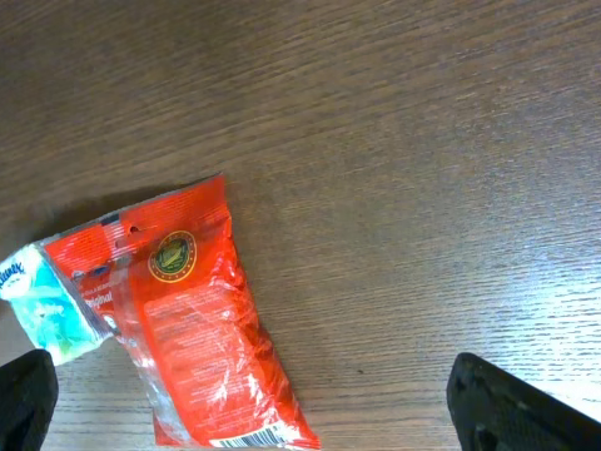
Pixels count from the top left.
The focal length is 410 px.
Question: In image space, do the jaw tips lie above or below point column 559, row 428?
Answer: above

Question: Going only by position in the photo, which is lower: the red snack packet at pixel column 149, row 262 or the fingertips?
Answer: the fingertips

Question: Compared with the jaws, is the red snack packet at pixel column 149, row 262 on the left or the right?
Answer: left

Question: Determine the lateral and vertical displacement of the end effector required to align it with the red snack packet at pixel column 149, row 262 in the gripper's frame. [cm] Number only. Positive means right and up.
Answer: -5.4, -3.7

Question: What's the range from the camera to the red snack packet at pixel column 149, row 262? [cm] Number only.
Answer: 21.6

